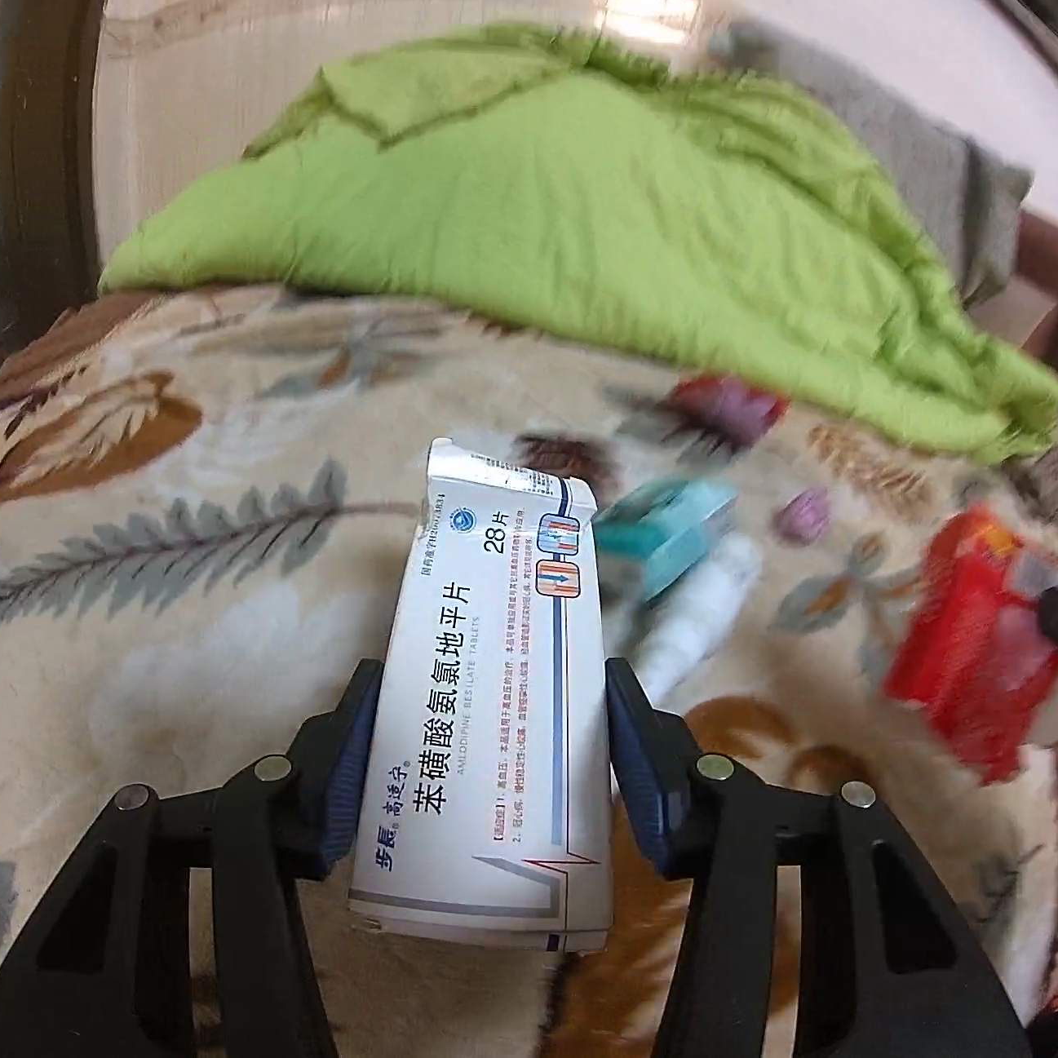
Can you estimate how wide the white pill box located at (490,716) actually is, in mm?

49 millimeters

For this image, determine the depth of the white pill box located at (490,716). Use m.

0.100 meters

